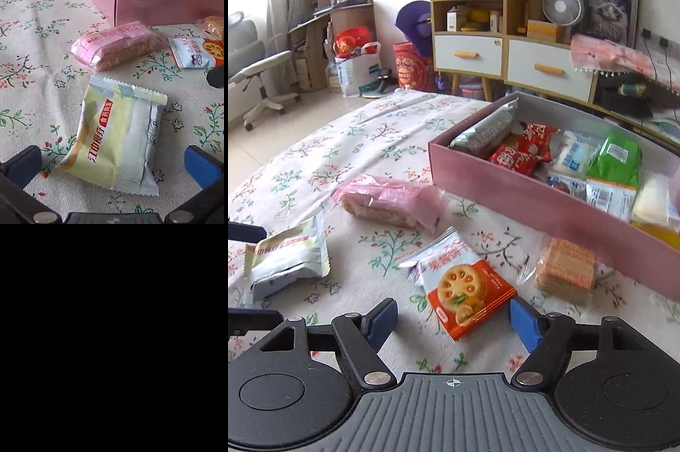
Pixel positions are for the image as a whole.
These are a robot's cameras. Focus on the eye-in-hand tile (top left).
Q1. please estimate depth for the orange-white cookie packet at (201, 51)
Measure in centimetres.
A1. 22.5 centimetres

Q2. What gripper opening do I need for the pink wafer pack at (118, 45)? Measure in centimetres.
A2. 3.6 centimetres

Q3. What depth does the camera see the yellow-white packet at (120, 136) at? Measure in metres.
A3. 0.153 metres

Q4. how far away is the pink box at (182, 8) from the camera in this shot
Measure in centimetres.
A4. 27.6 centimetres

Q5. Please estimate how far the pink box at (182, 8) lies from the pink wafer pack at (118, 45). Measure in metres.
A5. 0.132 metres

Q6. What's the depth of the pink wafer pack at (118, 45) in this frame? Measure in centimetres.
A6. 20.5 centimetres

